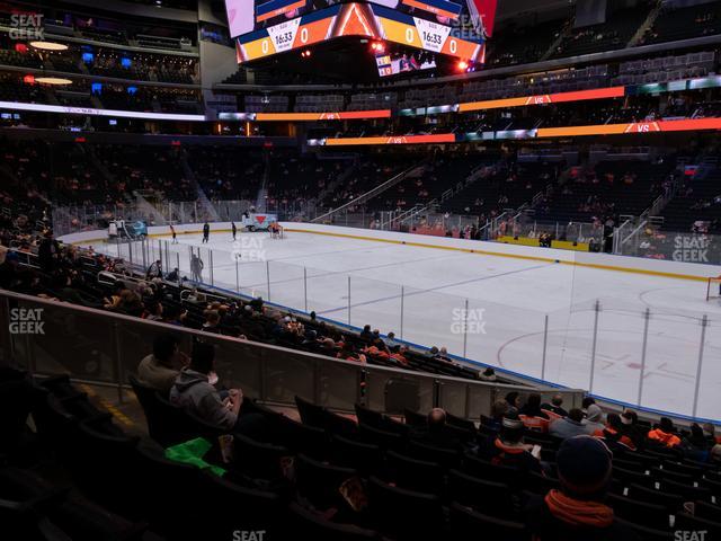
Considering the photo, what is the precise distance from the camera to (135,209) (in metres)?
37.2

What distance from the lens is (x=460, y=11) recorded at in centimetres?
2452

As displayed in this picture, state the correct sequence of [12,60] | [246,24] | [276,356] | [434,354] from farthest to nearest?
[12,60] → [246,24] → [434,354] → [276,356]

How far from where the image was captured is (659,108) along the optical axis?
1335 inches

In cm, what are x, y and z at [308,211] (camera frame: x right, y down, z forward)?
(-399, -451, 4134)

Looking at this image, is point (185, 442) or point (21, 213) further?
point (21, 213)

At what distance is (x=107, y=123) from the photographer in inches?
1897

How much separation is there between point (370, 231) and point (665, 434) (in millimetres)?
28286

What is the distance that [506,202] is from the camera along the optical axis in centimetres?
3369

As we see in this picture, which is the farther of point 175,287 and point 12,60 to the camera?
point 12,60

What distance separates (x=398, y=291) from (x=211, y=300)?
634 cm

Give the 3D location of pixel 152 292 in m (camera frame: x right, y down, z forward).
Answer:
(-4.16, 0.44, 10.86)

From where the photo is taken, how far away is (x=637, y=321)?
10.2 meters

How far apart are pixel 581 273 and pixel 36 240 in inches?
840

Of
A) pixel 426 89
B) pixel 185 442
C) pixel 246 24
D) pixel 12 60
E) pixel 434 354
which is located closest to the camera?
pixel 185 442

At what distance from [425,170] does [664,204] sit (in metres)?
20.6

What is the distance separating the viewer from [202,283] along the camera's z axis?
1812cm

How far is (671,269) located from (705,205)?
5809 mm

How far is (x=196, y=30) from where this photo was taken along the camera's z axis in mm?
52531

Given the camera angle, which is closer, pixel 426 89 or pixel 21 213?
pixel 21 213

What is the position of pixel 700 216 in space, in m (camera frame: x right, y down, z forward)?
(15.35, -2.42, 24.50)

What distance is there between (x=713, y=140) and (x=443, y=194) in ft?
54.6

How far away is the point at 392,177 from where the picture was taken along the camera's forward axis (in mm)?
45156
